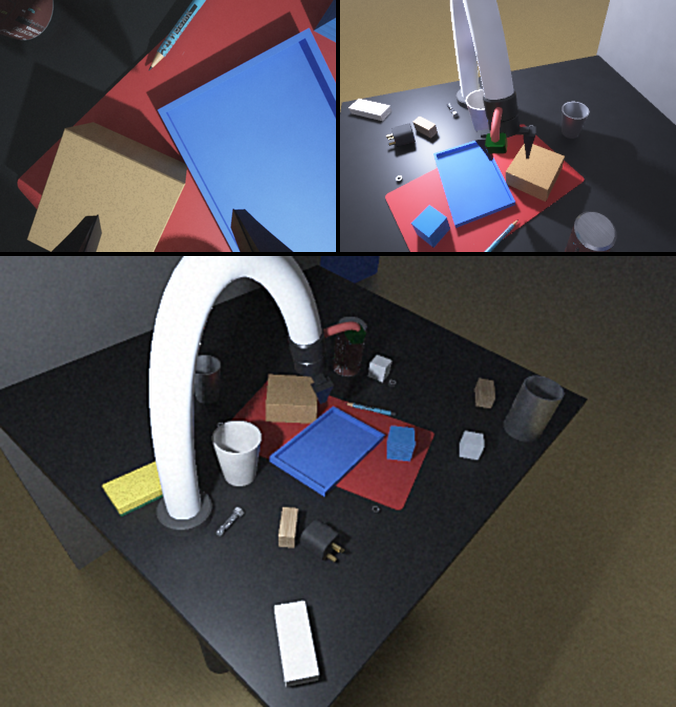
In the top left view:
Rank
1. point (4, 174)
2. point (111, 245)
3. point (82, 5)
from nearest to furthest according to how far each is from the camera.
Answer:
1. point (111, 245)
2. point (82, 5)
3. point (4, 174)

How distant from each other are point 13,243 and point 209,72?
0.28 m

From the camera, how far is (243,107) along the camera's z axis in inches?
7.14

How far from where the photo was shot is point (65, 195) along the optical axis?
0.538 feet

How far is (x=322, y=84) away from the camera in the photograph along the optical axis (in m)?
0.17

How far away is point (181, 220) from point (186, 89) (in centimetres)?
12.7

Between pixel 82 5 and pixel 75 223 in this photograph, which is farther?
pixel 82 5

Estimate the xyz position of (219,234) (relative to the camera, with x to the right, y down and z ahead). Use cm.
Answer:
(5.0, 10.5, 20.1)

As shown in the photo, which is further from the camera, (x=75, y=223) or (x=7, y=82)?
(x=7, y=82)

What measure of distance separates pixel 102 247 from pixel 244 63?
185 mm

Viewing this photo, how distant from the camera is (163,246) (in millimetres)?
210

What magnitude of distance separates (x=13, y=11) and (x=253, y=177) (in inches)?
9.47

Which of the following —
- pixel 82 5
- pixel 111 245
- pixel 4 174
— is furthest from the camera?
pixel 4 174

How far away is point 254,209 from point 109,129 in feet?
0.51

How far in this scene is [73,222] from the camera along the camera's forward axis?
0.545 ft

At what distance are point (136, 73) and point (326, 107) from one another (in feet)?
0.54

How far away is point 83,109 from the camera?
206 millimetres

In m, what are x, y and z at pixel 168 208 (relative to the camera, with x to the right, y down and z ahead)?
(0.000, 0.061, 0.154)

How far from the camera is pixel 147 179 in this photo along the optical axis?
0.504 feet

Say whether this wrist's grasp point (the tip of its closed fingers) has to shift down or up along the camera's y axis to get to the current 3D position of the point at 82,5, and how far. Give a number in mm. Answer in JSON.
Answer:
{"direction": "up", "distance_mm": 163}

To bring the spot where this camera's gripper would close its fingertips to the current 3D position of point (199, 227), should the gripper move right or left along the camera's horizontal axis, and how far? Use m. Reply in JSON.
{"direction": "right", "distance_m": 0.031}

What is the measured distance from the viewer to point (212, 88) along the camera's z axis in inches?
7.19

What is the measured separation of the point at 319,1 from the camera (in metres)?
0.17

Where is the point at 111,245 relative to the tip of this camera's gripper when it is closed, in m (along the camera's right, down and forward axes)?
(-0.044, 0.043, 0.053)

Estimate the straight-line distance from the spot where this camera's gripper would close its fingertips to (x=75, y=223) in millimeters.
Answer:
95

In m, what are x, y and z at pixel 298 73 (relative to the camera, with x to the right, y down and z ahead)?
(0.108, -0.043, 0.173)

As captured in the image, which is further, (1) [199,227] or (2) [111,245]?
(1) [199,227]
